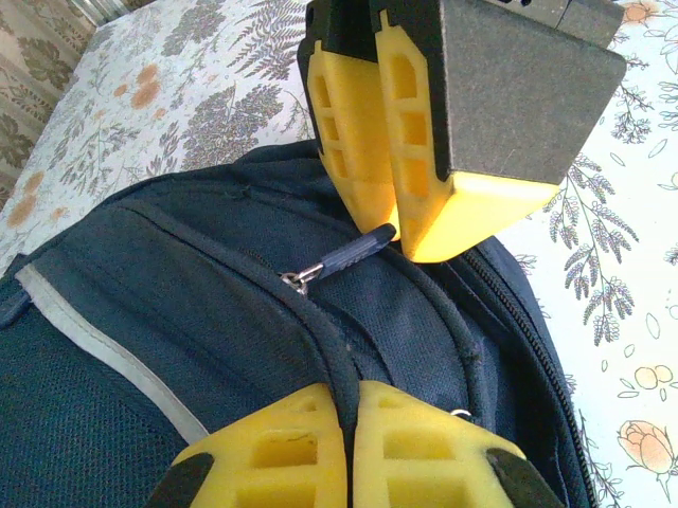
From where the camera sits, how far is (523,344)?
0.389ft

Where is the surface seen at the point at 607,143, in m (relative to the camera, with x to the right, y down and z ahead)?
(0.143, -0.060, 0.221)

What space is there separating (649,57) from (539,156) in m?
0.21

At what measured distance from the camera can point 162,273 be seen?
0.14 m

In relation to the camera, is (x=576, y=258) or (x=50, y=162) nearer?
(x=576, y=258)

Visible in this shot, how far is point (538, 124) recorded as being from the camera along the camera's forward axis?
0.09 m

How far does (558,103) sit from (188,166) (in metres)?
0.33

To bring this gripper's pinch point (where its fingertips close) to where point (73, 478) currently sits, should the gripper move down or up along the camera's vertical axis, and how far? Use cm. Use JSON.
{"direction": "down", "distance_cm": 3.1}

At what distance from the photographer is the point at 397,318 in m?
0.12

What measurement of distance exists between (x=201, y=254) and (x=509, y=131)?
9.4 cm

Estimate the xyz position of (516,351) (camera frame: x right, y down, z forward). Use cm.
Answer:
(5.1, 2.9, 12.1)

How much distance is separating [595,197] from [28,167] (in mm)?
575

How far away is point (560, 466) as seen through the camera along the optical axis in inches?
4.69

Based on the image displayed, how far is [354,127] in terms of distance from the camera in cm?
13.0

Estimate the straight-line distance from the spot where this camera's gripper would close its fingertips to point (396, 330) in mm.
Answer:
28

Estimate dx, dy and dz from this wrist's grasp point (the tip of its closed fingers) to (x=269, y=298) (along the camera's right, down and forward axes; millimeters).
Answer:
(-21, -23, 14)

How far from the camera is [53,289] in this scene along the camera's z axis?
6.25 inches

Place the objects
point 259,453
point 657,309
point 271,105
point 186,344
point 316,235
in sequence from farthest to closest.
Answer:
point 271,105 → point 657,309 → point 316,235 → point 186,344 → point 259,453

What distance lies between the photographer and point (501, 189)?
94mm

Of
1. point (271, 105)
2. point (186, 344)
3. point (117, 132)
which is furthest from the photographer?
point (117, 132)

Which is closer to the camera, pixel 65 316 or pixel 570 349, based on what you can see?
pixel 65 316

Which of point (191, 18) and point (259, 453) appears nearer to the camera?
point (259, 453)

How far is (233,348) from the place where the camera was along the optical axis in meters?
0.11

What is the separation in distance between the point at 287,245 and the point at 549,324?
12.9cm

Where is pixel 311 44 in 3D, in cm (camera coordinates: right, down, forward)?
(-1.0, -6.6, 12.8)

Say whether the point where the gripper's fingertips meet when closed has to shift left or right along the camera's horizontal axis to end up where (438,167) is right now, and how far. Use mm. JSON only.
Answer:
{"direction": "right", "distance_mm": 19}

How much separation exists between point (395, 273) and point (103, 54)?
611 mm
